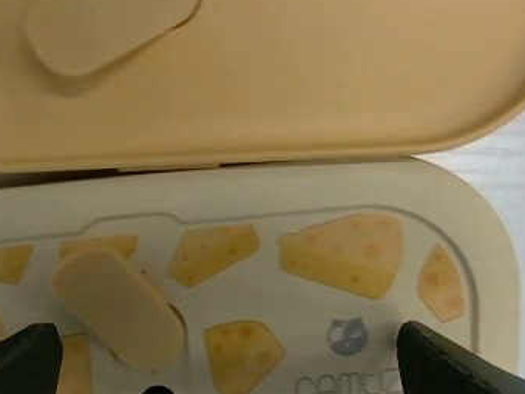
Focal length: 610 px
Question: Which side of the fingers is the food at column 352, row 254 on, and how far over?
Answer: right by 3.1 cm

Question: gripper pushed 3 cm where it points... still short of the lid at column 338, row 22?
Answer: yes

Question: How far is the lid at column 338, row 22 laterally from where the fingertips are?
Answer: right by 2.5 cm

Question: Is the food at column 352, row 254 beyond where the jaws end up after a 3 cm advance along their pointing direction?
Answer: no

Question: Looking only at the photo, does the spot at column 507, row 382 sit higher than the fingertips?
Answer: no

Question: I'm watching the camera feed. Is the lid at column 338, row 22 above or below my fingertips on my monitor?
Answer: above

